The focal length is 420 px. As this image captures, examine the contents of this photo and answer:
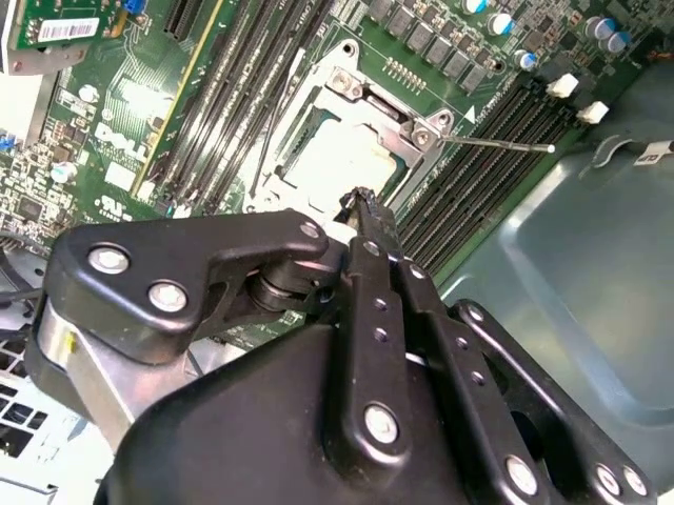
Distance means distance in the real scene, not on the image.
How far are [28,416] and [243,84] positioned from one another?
22.2 centimetres

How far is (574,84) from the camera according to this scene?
178 millimetres

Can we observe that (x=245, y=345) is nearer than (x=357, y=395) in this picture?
No

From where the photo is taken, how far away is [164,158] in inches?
7.99

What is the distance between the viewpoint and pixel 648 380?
130mm

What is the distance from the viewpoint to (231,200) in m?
0.23

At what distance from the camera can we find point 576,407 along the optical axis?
0.10m

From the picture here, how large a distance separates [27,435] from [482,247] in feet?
0.91

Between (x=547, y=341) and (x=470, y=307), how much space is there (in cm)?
6.6

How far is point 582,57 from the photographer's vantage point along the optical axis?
0.19 metres

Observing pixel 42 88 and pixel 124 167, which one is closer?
pixel 42 88

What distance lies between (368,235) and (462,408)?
0.07 m

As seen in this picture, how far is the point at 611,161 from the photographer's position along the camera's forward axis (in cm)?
18.8

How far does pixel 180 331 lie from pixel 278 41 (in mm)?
157

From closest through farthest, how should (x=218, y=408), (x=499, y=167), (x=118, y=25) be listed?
(x=218, y=408) → (x=118, y=25) → (x=499, y=167)

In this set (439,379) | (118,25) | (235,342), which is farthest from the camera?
(235,342)

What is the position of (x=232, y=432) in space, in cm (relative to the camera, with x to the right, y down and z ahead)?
(-1.5, 2.7, 6.1)

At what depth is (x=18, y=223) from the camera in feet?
0.76

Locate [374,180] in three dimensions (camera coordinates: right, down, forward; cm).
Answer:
(2.0, -3.5, 21.1)

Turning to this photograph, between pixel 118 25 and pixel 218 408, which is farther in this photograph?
pixel 118 25

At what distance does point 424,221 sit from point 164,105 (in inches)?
5.73

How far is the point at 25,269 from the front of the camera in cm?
25.4

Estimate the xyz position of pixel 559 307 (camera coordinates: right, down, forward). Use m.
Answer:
(0.094, 0.025, 0.173)
